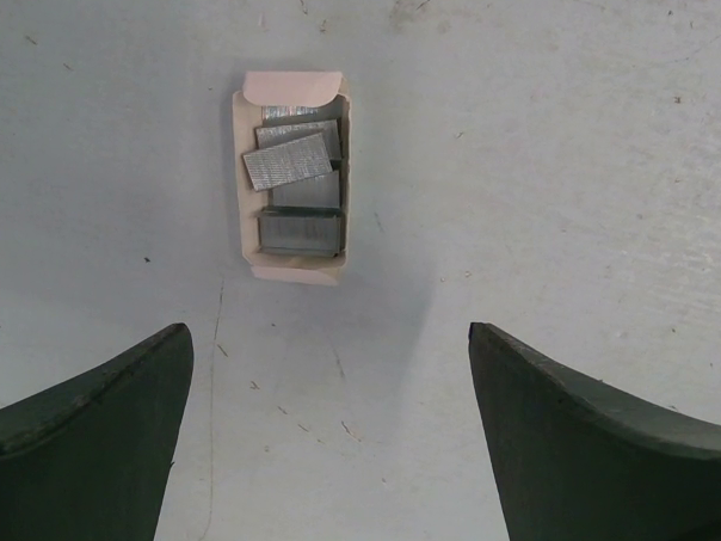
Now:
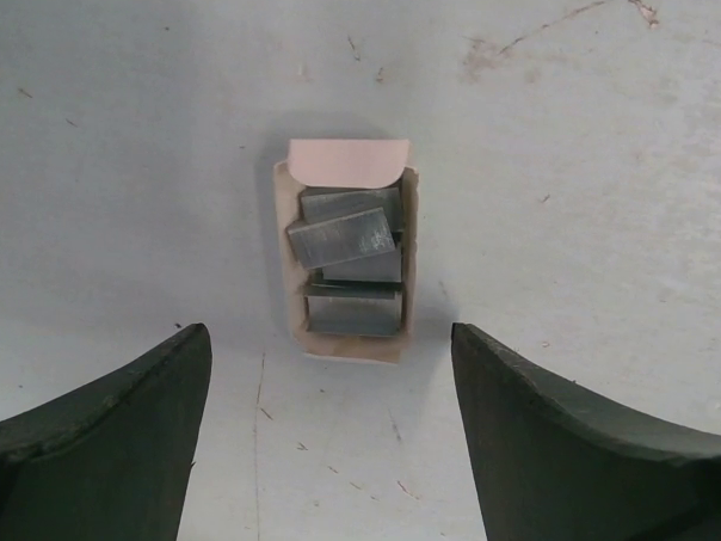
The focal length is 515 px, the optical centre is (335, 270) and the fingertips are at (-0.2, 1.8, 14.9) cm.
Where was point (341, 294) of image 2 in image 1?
[289, 217]
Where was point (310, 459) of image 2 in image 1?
[262, 399]
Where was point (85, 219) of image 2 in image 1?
[72, 155]
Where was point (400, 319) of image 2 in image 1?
[339, 242]
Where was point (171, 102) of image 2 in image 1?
[153, 48]
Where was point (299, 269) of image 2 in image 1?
[253, 194]
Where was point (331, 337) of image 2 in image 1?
[280, 259]
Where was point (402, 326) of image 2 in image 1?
[341, 249]
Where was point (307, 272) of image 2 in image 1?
[260, 198]
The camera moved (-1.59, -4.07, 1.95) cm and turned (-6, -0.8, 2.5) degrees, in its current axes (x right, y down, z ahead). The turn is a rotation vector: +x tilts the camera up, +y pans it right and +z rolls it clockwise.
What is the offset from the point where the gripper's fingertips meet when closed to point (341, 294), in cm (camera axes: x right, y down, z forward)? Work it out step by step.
Same point in image 1: (289, 217)
Lens distortion: small
With the camera's turn undone = (289, 217) rotated by (6, 0.8, -2.5) degrees = (292, 164)
Disparity in y = 164 - 294 = -130 px
Pixels from centre = 164 - 270 = -106 px
Depth = (focal length · move down - pixels from centre · move ahead) / disparity = (515 · (-4.07) - (-106) · 1.95) / (-130) = (-2096.05 - (-206.7)) / (-130) = -1889.35 / (-130) = 14.5 cm
Right of the camera = (x - centre x) · depth / focal length = (341 - 335) · 14.5 / 515 = 0.2 cm
Down from the camera = (y - centre y) · depth / focal length = (294 - 270) · 14.5 / 515 = 0.7 cm
Offset = (right, down, depth) - fingertips = (0.2, 0.7, 14.5) - (-0.2, 1.8, 14.9) = (0.4, -1.1, -0.4) cm
Between the fingers? maybe
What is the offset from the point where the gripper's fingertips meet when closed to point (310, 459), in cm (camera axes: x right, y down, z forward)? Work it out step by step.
Same point in image 1: (262, 399)
Lens distortion: small
With the camera's turn undone = (262, 399) rotated by (6, 0.8, -2.5) degrees = (275, 346)
Disparity in y = 346 - 459 = -113 px
Pixels from centre = 346 - 270 = 76 px
Depth = (focal length · move down - pixels from centre · move ahead) / disparity = (515 · (-4.07) - 76 · 1.95) / (-113) = (-2096.05 - 148.2) / (-113) = -2244.25 / (-113) = 19.9 cm
Right of the camera = (x - centre x) · depth / focal length = (310 - 335) · 19.9 / 515 = -1.0 cm
Down from the camera = (y - centre y) · depth / focal length = (459 - 270) · 19.9 / 515 = 7.3 cm
Offset = (right, down, depth) - fingertips = (-1.0, 7.3, 19.9) - (-0.2, 1.8, 14.9) = (-0.8, 5.5, 5.0) cm
Between the fingers? no
